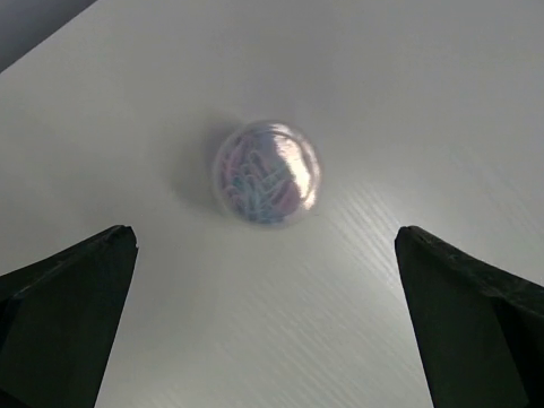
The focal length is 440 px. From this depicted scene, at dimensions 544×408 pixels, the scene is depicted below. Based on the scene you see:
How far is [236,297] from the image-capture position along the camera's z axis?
280 millimetres

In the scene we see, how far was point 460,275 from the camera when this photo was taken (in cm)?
9.8

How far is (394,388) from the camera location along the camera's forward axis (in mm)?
295

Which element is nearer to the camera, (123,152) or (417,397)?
(123,152)

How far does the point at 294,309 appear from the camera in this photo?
28.6 cm

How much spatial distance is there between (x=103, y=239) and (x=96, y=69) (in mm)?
178

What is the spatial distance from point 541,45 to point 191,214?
28.3 cm

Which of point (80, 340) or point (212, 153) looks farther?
point (212, 153)

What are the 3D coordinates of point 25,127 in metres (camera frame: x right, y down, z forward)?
(-0.147, -0.046, 0.263)

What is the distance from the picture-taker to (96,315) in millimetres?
125

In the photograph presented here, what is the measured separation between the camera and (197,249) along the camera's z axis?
27.7 cm

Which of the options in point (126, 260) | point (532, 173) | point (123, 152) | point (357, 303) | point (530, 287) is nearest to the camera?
point (530, 287)

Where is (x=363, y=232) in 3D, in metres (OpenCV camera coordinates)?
(0.061, 0.019, 0.294)

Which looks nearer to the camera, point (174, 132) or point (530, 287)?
point (530, 287)

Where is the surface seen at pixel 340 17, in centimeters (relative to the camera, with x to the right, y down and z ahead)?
(4.7, -12.7, 29.5)

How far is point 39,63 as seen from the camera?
26.5 cm

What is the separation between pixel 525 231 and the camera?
31.3 centimetres

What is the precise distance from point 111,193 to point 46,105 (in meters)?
0.065

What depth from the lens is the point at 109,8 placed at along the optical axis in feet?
0.893

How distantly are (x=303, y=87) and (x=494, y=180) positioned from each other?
0.497ft

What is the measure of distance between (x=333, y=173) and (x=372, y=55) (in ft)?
0.284

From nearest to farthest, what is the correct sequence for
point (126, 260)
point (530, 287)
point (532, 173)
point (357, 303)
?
point (530, 287) → point (126, 260) → point (357, 303) → point (532, 173)

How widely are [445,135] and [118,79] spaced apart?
22.1 centimetres
